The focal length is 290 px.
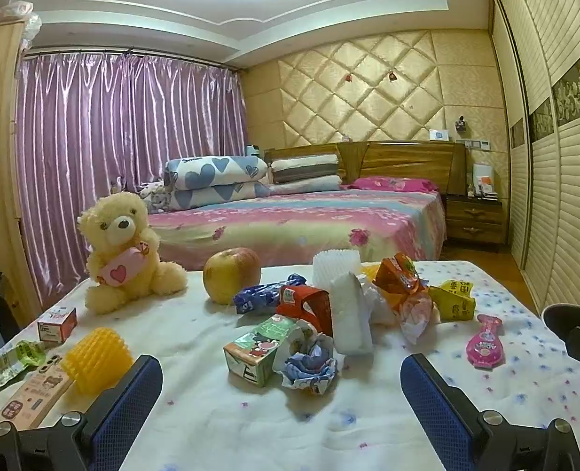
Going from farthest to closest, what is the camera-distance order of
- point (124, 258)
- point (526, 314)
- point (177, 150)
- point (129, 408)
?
point (177, 150) → point (124, 258) → point (526, 314) → point (129, 408)

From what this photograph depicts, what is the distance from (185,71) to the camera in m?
2.797

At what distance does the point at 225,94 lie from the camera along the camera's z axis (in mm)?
3309

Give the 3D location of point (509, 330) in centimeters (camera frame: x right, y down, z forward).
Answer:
(31.6, 12.1, 31.1)

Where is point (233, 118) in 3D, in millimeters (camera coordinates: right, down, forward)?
(-697, -1515, 3456)

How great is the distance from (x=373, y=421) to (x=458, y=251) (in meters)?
2.392

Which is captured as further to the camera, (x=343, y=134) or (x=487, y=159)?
(x=343, y=134)

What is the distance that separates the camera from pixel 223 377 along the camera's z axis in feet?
0.948

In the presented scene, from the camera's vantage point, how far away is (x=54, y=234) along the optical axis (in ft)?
5.965

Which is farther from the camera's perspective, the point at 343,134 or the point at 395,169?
the point at 343,134

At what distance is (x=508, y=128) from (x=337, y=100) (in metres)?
1.820

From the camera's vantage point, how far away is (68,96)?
5.896ft

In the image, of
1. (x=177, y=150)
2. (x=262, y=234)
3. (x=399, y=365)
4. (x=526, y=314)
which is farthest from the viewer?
(x=177, y=150)

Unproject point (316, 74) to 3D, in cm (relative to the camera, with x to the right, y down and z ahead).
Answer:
(31.5, -189.4, 300.2)

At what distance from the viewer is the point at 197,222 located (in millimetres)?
1387

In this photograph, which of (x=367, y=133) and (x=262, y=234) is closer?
(x=262, y=234)

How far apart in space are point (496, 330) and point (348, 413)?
0.242 metres

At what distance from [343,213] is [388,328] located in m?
0.801

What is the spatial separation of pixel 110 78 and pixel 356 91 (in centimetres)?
249.6

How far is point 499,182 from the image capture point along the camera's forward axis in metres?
2.228

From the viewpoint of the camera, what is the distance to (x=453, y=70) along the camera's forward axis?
2207mm

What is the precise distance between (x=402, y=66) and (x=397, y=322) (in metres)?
3.019

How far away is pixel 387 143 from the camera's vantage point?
267.5 centimetres
